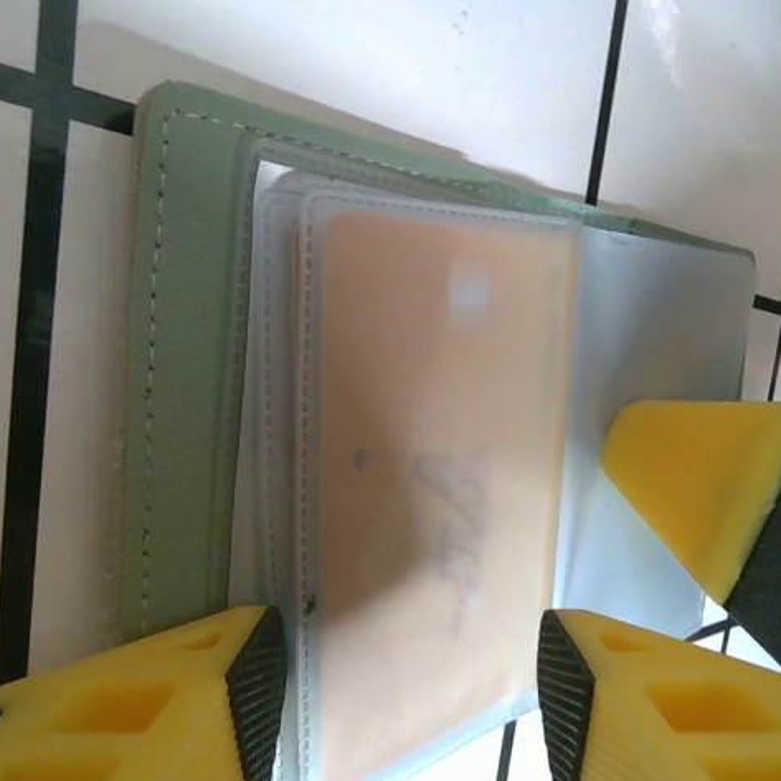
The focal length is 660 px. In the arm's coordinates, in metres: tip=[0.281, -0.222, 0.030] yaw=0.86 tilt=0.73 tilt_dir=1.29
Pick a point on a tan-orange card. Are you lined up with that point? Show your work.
Tan-orange card: pixel (440, 463)
Going straight down, the gripper lands at: (364, 606)
Error right in the image ≈ 0.016 m
Error up in the image ≈ 0.020 m
Image right, in the arm's axes = (cos(yaw), sin(yaw)) = (cos(0.86), sin(0.86)) = (0.652, 0.758)
Image up, in the arm's axes = (-sin(yaw), cos(yaw)) = (-0.758, 0.652)
Move = error right × image right + error up × image up = 0.016 × (0.652, 0.758) + 0.020 × (-0.758, 0.652) = (-0.005, 0.025) m
Target = tip + move = (0.281, -0.222) + (-0.005, 0.025) = (0.276, -0.197) m
Length of the move = √((-0.005)² + 0.025²) = 0.025 m
Lined up (within 0.02 m)? 0.025 ≥ 0.02, so no
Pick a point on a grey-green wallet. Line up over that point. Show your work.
Grey-green wallet: pixel (184, 364)
Going straight down, the gripper lands at: (364, 606)
Error right in the image ≈ -0.023 m
Error up in the image ≈ 0.039 m
Image right, in the arm's axes = (cos(yaw), sin(yaw)) = (cos(0.86), sin(0.86)) = (0.652, 0.758)
Image up, in the arm's axes = (-sin(yaw), cos(yaw)) = (-0.758, 0.652)
Move = error right × image right + error up × image up = -0.023 × (0.652, 0.758) + 0.039 × (-0.758, 0.652) = (-0.045, 0.008) m
Target = tip + move = (0.281, -0.222) + (-0.045, 0.008) = (0.236, -0.214) m
Length of the move = √((-0.045)² + 0.008²) = 0.046 m
Lined up already (within 0.02 m)? 0.046 ≥ 0.02, so no
